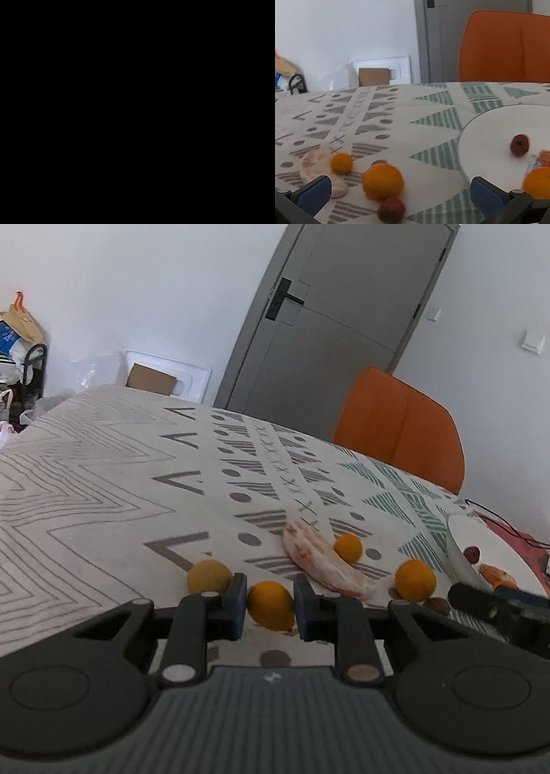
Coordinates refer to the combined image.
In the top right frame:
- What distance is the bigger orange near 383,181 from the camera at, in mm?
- 189 millimetres.
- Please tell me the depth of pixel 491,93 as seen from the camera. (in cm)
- 40.0 centimetres.
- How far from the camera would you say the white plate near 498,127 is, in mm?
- 253 millimetres.
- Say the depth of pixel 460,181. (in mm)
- 213 millimetres.
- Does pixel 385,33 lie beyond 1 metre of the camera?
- Yes.
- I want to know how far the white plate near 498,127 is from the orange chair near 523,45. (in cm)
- 54.4 centimetres.
